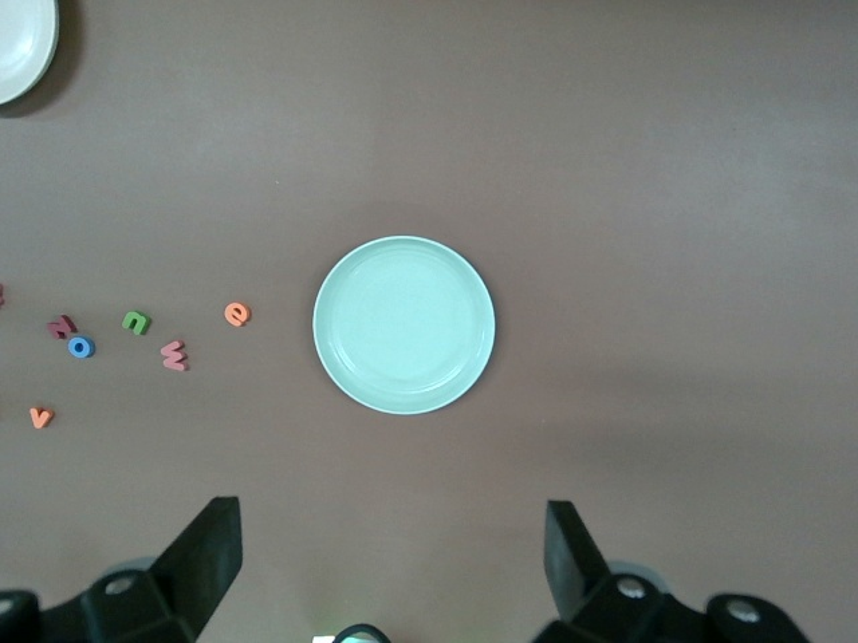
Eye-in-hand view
does the gripper's pointing line pass within 5 centimeters of the round mint-green plate @ (404, 315) yes
